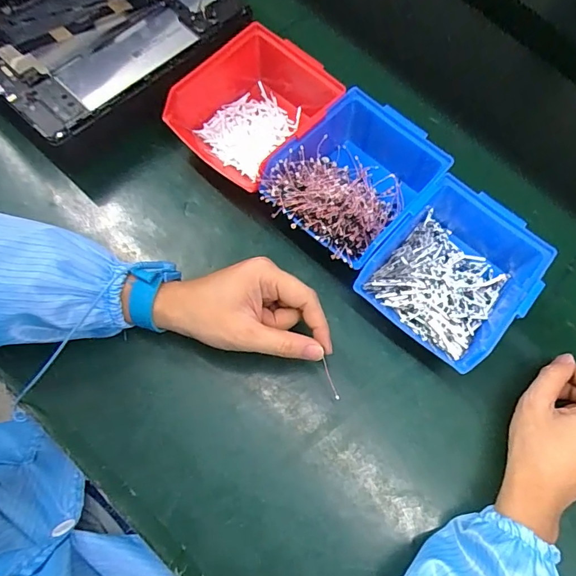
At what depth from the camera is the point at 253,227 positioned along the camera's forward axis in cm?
43.8

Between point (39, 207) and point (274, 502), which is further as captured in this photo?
point (39, 207)

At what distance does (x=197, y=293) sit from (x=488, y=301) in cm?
26.6

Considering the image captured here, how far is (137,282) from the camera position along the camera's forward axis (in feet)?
1.149

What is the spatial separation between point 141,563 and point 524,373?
0.407 m

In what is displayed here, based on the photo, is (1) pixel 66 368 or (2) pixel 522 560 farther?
(1) pixel 66 368

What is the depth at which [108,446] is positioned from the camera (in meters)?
0.358

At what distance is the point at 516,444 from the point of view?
32.5cm

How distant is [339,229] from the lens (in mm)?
387

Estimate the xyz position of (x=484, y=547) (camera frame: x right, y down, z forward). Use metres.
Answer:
(0.142, 0.188, 0.289)

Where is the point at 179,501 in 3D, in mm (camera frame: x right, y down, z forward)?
(-86, 174, 347)

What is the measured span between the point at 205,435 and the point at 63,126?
29.7 cm

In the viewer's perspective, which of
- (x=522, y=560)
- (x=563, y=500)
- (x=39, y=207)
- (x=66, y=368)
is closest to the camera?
(x=522, y=560)

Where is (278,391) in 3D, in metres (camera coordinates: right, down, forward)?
(-0.007, 0.093, 0.377)

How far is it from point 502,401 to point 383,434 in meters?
0.117

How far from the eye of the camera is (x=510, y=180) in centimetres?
47.3

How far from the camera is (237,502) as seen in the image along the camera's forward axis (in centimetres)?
34.7

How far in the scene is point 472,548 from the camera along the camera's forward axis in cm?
29.8

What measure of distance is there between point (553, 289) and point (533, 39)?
382 millimetres

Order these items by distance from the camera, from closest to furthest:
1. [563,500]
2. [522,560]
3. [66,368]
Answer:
1. [522,560]
2. [563,500]
3. [66,368]

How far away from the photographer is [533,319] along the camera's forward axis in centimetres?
40.3

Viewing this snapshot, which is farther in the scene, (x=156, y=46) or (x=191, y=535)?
(x=156, y=46)
